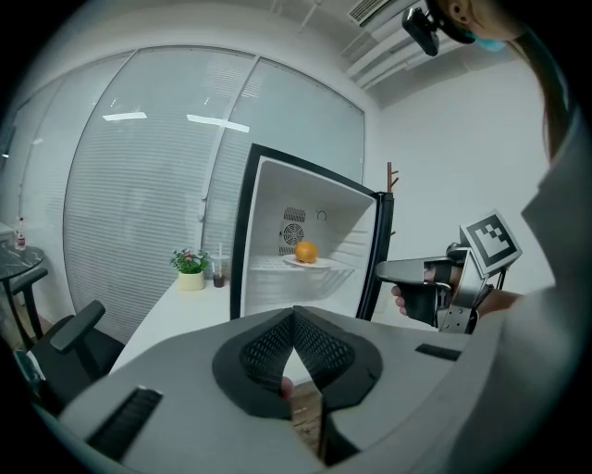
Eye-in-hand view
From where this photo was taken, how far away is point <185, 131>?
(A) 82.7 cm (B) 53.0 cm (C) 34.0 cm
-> B
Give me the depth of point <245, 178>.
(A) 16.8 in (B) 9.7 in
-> B
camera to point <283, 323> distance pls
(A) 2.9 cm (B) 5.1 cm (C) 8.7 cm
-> C
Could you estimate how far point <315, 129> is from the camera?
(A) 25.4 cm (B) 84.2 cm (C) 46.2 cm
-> B
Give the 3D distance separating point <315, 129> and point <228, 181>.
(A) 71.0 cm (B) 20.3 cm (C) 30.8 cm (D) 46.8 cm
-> A
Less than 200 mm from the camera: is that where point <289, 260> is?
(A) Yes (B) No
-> B
